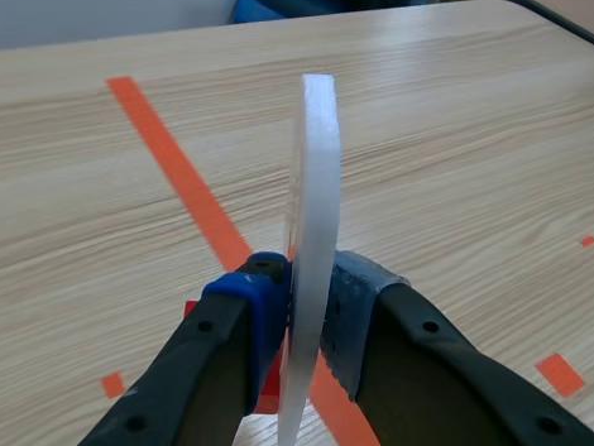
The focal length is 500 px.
the spot at (173, 387) depth estimate: 8.4 centimeters.
front-most of the spot at (497, 282), the spot at (411, 421): The spot at (411, 421).
the spot at (552, 201) ↔ the spot at (400, 188) distance: 11.6 centimeters.
the spot at (233, 307) z-depth: 11.3 centimeters.
camera range to the spot at (400, 188): 33.9 centimeters.
extra depth of the spot at (557, 54) over the spot at (552, 201): 19.9 centimeters.
